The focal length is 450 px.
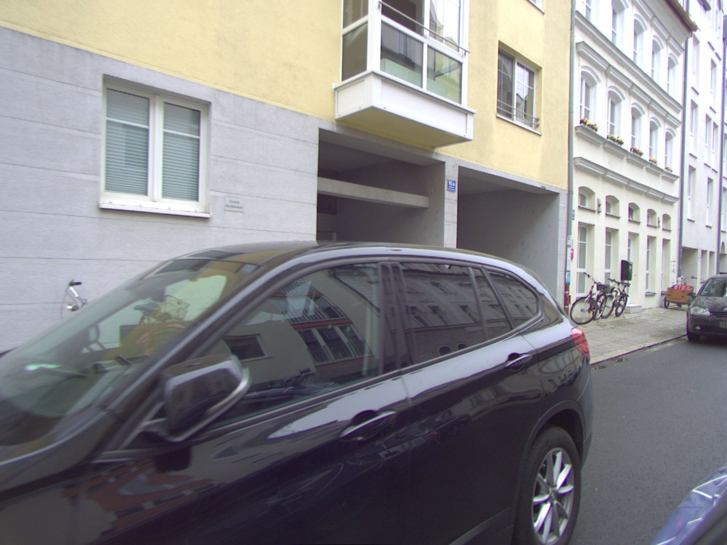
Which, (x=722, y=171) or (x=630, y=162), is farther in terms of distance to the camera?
(x=722, y=171)

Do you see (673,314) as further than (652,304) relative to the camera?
No

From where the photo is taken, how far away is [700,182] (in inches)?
807

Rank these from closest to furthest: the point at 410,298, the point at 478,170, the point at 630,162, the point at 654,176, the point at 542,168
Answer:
the point at 410,298
the point at 478,170
the point at 542,168
the point at 630,162
the point at 654,176

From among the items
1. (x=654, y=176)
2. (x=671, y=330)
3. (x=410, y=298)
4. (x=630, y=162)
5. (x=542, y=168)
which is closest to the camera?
(x=410, y=298)

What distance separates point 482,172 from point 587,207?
15.5 feet

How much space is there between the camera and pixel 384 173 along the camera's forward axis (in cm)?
927

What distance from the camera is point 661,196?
16741 millimetres

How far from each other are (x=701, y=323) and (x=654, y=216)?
8.14 metres

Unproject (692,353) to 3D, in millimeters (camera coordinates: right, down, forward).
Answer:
(6035, 1415, 8504)

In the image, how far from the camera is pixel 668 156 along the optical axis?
17453mm

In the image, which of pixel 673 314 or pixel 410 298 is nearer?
pixel 410 298

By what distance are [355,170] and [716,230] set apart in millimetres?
21604

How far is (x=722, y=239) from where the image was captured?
2350 cm

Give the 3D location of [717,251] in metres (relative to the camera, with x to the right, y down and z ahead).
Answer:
(17.85, -1.01, 23.37)

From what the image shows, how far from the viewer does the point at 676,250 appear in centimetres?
1811

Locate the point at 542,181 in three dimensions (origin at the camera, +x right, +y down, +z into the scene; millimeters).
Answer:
(4104, -2000, 10440)

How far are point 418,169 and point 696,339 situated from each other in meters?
7.24

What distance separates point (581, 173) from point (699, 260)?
1330cm

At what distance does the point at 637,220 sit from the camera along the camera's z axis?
1492 cm

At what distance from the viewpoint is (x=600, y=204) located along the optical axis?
12886 mm

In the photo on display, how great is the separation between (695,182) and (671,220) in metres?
4.04

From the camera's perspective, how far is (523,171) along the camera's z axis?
987cm
